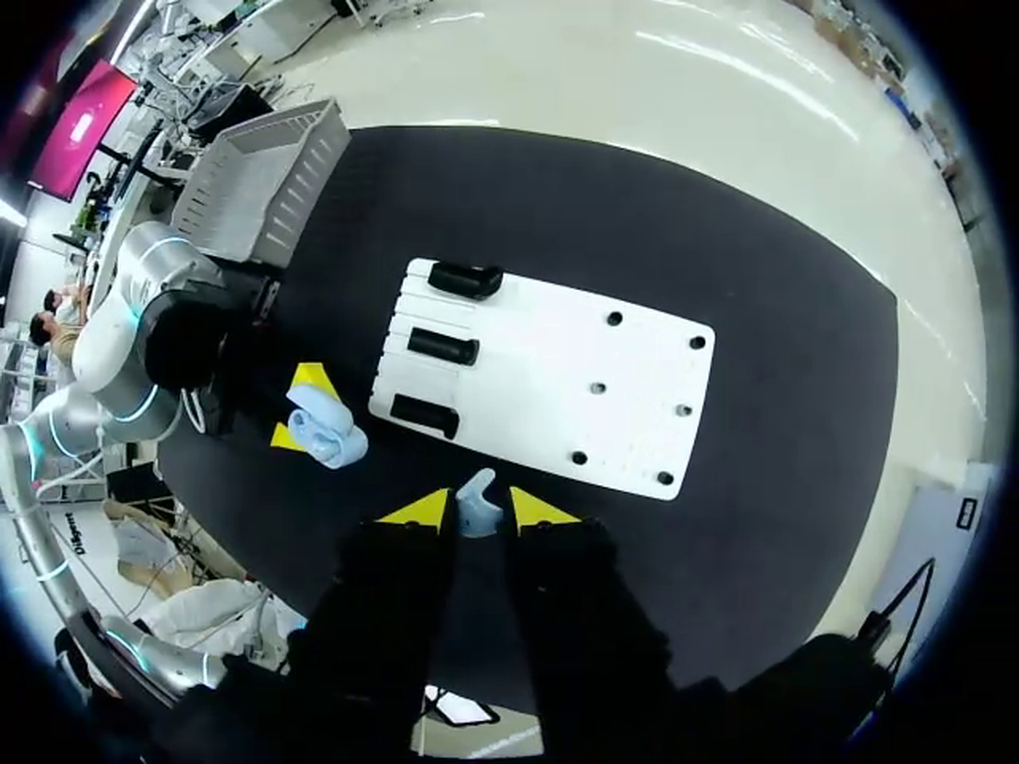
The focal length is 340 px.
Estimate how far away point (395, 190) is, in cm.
33.2
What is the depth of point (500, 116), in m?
0.32
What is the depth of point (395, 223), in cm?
32.6
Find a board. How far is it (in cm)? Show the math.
Location: (550, 392)
Edges: (519, 463), (568, 287)
Apparent span = sqrt((568 - 519)^2 + (463 - 287)^2) = 183 px
Physical span ≈ 15.8 cm
Depth = focal length * physical span / apparent span = 340 * 15.8 / 183 = 29.4 cm
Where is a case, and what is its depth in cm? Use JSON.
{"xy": [328, 432], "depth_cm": 17.3}
